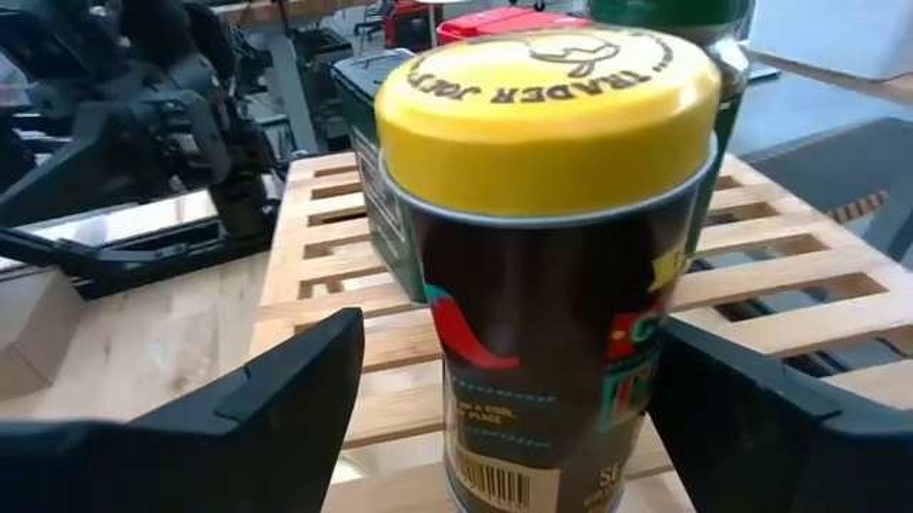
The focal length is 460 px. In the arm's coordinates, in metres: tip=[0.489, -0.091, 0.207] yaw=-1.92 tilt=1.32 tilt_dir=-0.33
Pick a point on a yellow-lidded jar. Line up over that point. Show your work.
Yellow-lidded jar: at (549, 271)
Where the gripper would land: (503, 438)
Offset right in the picture ≈ 0.006 m
Offset up in the picture ≈ -0.029 m, ignoring height (the point only appears above the landing spot because of the viewpoint)
Picture right, in the arm's axes = (cos(yaw), sin(yaw)) = (cos(-1.92), sin(-1.92)) = (-0.342, -0.940)
Picture up, in the arm's axes = (-sin(yaw), cos(yaw)) = (0.940, -0.342)
Move = offset right × picture right + offset up × picture up = 0.006 × (-0.342, -0.940) + (-0.029) × (0.940, -0.342) = (-0.029, 0.004) m
Target = tip + move = (0.489, -0.091) + (-0.029, 0.004) = (0.460, -0.087) m
Length of the move = √((-0.029)² + 0.004²) = 0.029 m
Lined up before the move (within 0.02 m)? 0.029 ≥ 0.02, so no
